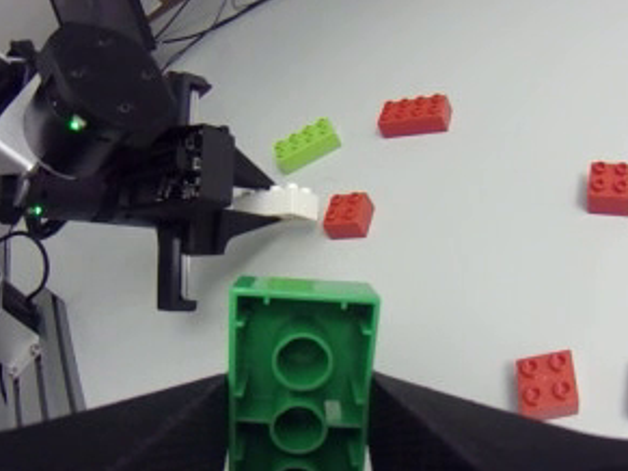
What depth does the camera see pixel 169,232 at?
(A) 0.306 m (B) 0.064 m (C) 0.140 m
A
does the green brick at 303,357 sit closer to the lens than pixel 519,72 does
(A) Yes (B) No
A
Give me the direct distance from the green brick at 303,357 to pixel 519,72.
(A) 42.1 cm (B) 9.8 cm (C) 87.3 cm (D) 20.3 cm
A
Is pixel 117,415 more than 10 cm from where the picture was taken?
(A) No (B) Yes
A
